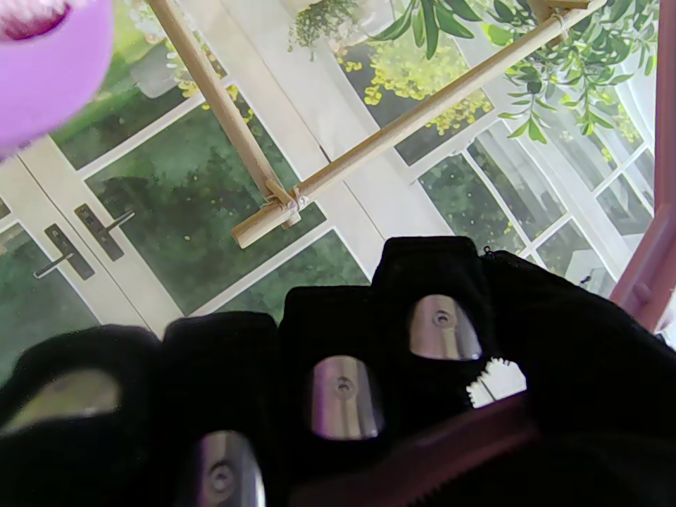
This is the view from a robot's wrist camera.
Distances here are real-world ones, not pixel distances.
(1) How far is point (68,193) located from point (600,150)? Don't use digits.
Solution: Seventy-five centimetres
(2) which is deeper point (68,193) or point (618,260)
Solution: Point (618,260)
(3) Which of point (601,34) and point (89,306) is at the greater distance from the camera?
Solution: Point (601,34)
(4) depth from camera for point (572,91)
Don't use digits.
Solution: Sixty centimetres
